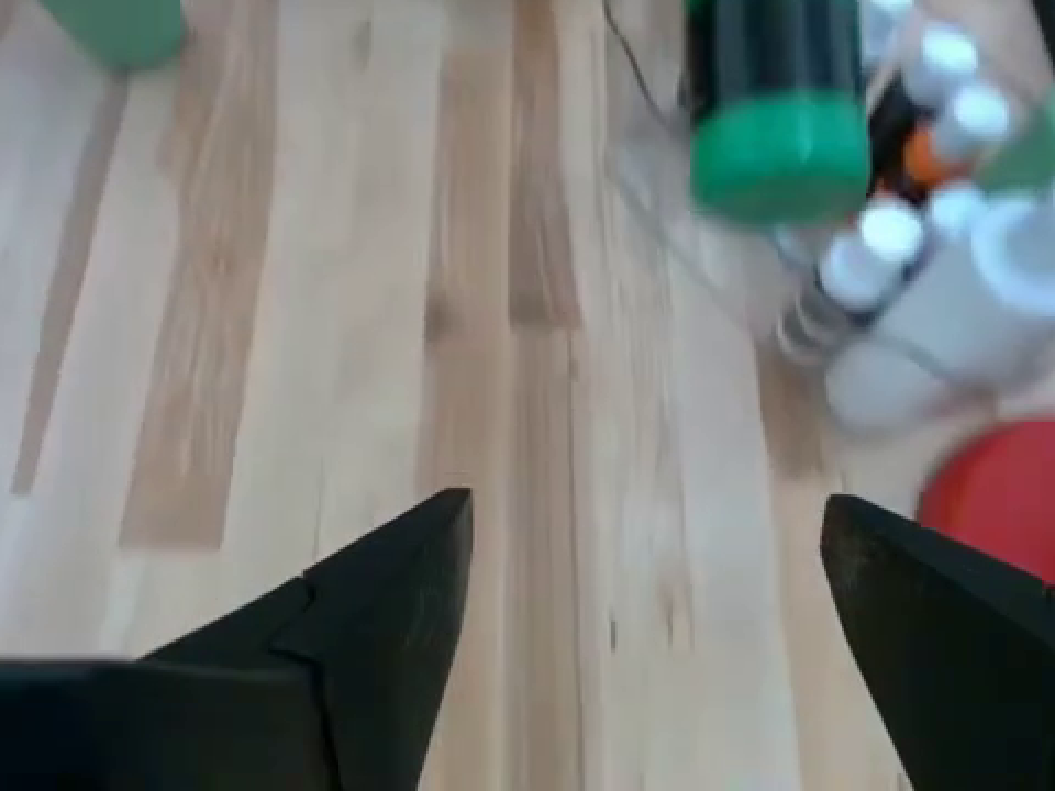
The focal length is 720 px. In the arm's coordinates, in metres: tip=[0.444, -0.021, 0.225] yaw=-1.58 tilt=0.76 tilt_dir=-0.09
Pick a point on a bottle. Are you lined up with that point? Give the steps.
Bottle: pixel (1012, 284)
Spot straight below the gripper: (569, 636)
Gap right in the image ≈ 0.141 m
Gap up in the image ≈ 0.104 m
Image right, in the arm's axes = (cos(yaw), sin(yaw)) = (cos(-1.58), sin(-1.58)) = (-0.009, -1.000)
Image up, in the arm's axes = (-sin(yaw), cos(yaw)) = (1.000, -0.009)
Move = gap right × image right + gap up × image up = 0.141 × (-0.009, -1.000) + 0.104 × (1.000, -0.009) = (0.103, -0.142) m
New position = tip + move = (0.444, -0.021) + (0.103, -0.142) = (0.547, -0.163) m
Length of the move = √(0.103² + (-0.142)²) = 0.175 m
Lined up (within 0.02 m)? 0.175 ≥ 0.02, so no
